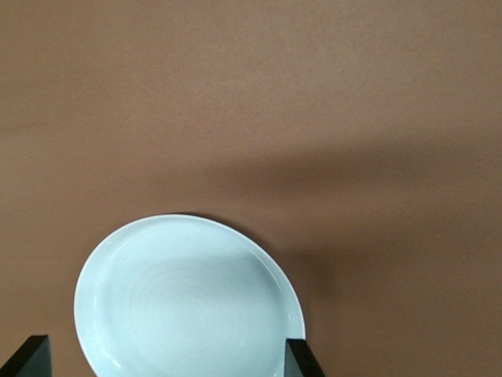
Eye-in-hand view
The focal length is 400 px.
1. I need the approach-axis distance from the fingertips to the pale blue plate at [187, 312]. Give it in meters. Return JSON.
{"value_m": 0.155}
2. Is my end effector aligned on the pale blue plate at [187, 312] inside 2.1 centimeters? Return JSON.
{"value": false}
